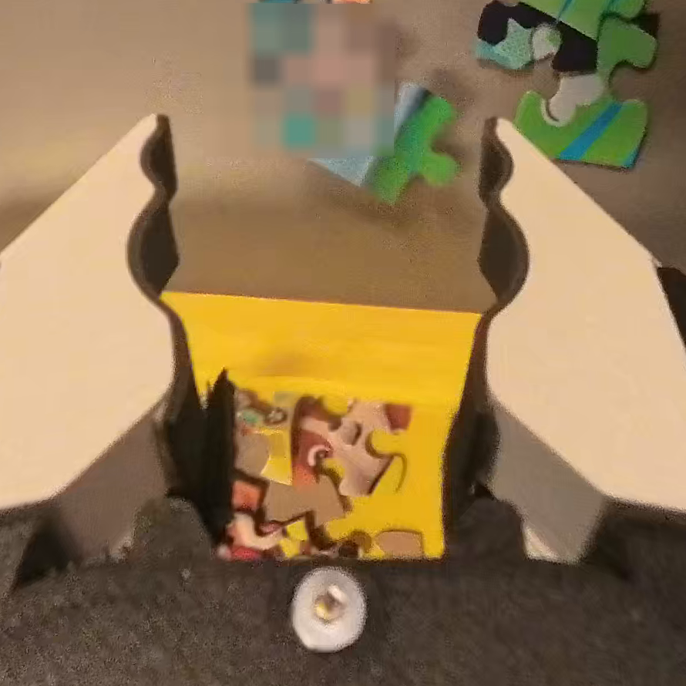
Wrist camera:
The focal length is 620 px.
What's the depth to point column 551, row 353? About 3.2 in from the camera.
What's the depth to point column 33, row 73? About 9.6 in from the camera.
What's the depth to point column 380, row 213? About 9.8 in from the camera.
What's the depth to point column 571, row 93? About 8.7 in from the camera.
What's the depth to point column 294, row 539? About 11.8 in from the camera.
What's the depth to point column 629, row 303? About 3.4 in from the camera.
